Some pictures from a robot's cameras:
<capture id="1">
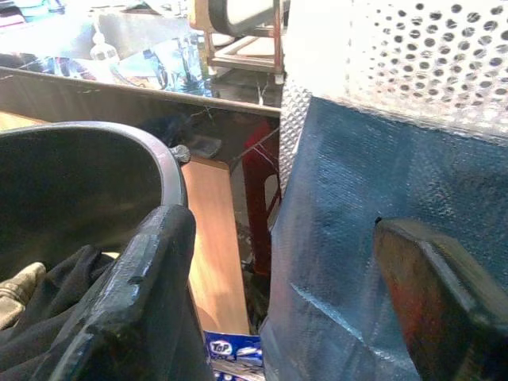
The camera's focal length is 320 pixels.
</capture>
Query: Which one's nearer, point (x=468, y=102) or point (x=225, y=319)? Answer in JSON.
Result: {"estimate": "point (x=468, y=102)"}
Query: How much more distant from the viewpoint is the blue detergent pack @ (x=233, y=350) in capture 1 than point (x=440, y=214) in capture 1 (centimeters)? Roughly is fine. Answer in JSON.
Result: {"estimate_cm": 49}
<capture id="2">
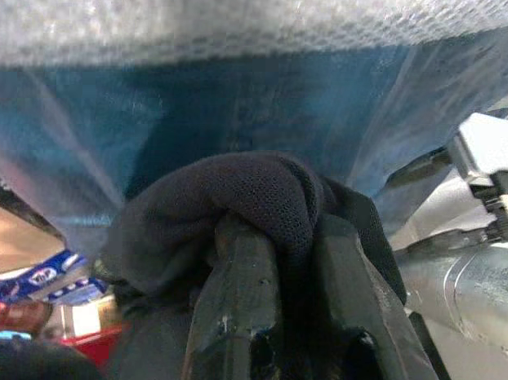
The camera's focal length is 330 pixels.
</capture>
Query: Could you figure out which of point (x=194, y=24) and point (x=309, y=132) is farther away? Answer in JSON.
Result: {"estimate": "point (x=309, y=132)"}
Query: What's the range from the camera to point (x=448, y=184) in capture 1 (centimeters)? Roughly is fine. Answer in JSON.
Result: {"estimate_cm": 20}
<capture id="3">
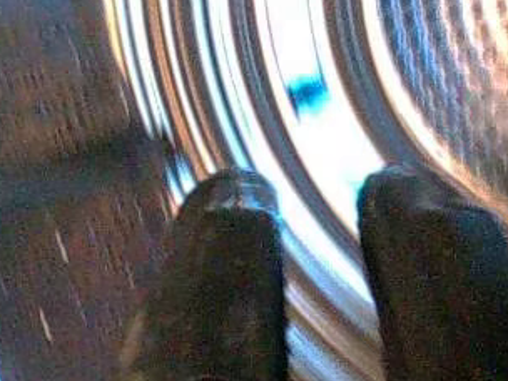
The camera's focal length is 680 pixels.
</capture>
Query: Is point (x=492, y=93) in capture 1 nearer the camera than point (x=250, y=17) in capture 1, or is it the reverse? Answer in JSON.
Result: {"estimate": "point (x=492, y=93) in capture 1"}
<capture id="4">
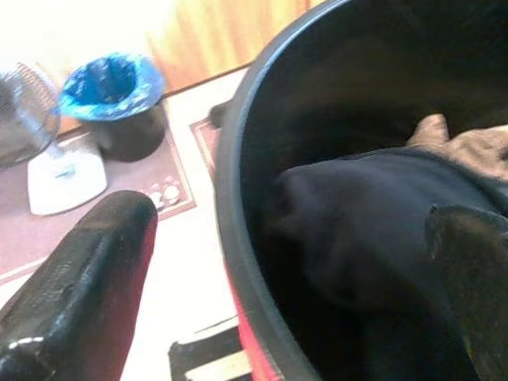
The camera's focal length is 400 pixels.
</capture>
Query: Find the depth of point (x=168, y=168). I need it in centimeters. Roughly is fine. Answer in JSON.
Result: {"estimate_cm": 104}
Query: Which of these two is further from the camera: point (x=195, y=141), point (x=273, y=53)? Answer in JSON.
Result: {"estimate": "point (x=195, y=141)"}
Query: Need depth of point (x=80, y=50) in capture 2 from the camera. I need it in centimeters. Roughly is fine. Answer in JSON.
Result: {"estimate_cm": 15}
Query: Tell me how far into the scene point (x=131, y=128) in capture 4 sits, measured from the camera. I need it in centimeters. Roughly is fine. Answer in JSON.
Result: {"estimate_cm": 103}
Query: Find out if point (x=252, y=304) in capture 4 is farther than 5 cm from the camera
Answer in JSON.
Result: {"estimate": true}
